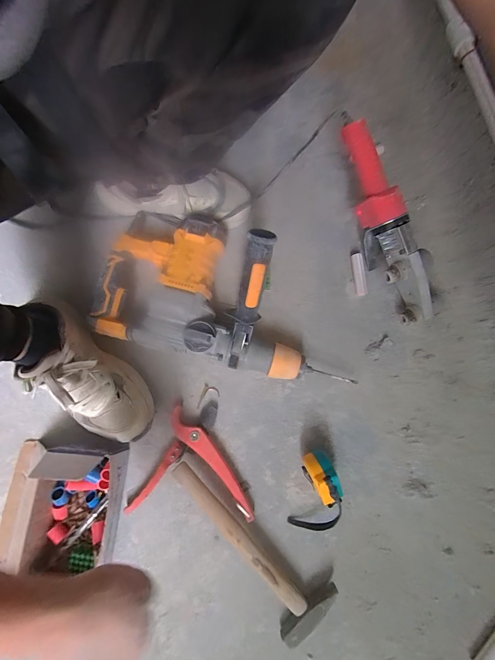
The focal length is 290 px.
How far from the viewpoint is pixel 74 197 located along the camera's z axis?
1.885 ft

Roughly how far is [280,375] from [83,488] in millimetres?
345

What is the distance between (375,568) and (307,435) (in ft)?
0.72

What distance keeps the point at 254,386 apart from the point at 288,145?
519 mm

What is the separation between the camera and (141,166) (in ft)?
1.29

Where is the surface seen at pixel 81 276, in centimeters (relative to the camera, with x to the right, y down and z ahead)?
(-31.7, -10.3, 55.8)

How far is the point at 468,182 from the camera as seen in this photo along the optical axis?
50.4 centimetres

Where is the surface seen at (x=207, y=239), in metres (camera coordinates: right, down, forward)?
(-0.067, -0.150, 0.482)

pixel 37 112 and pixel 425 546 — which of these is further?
pixel 425 546

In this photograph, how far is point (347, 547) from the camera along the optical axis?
0.46 m

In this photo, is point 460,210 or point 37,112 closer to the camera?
point 37,112

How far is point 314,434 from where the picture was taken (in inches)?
19.53

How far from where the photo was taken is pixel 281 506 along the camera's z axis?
0.47 m

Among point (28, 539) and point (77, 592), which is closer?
point (77, 592)

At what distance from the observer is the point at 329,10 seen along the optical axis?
0.20m

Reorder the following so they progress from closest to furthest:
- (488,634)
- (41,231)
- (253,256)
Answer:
(253,256) → (488,634) → (41,231)

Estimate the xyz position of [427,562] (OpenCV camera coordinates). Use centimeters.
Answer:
(28.1, 36.3, 45.4)

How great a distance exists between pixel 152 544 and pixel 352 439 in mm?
364

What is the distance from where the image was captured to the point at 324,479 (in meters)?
0.41

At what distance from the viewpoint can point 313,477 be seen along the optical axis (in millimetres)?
422

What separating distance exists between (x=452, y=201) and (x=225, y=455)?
24.22 inches

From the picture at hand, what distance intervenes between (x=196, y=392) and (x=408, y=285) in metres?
0.41

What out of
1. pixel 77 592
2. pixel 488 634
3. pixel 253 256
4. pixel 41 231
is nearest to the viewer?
pixel 77 592
